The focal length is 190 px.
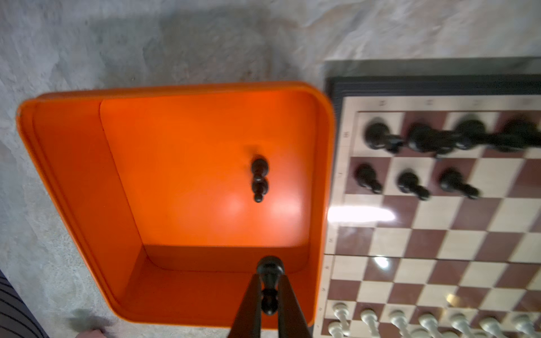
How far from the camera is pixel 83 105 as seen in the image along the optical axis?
0.144 m

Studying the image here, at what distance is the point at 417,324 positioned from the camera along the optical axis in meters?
0.214

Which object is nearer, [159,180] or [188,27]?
[188,27]

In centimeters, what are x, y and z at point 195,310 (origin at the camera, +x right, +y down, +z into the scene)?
(-6.8, 12.2, 18.2)

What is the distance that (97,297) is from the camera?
258 millimetres

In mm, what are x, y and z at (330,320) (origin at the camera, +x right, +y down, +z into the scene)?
(75, 161, 223)

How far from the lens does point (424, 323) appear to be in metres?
0.204

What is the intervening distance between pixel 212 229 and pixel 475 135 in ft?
0.727

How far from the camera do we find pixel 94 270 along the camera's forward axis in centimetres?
15.4

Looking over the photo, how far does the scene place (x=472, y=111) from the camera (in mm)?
130

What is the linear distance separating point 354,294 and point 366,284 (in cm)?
1.7

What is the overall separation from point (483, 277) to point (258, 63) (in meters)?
0.276

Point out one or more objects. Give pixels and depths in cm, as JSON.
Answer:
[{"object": "grey marbled desk", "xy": [175, 44], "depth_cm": 14.1}, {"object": "loose black pawn", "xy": [259, 178], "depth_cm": 15.0}, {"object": "board", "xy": [439, 234], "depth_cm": 16.8}, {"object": "held black pawn", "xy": [269, 288], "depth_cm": 9.4}, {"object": "orange tray", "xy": [73, 181], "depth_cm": 14.0}]

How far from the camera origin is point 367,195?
0.521ft

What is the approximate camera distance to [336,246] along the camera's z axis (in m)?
0.181

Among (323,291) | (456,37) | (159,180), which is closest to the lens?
(456,37)

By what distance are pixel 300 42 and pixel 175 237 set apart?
0.678 ft
